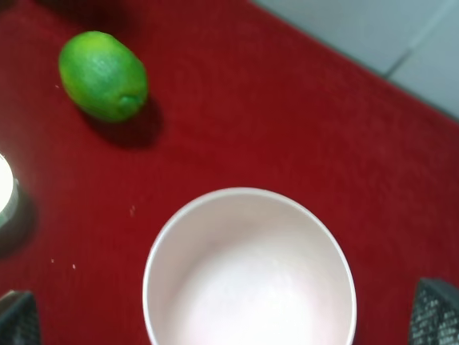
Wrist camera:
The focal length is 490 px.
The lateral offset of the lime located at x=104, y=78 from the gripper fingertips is 81 mm left.
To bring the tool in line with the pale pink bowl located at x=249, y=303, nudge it right.
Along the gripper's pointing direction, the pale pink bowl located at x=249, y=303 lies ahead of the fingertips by 227 mm.
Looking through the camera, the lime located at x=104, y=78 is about 378 mm away.
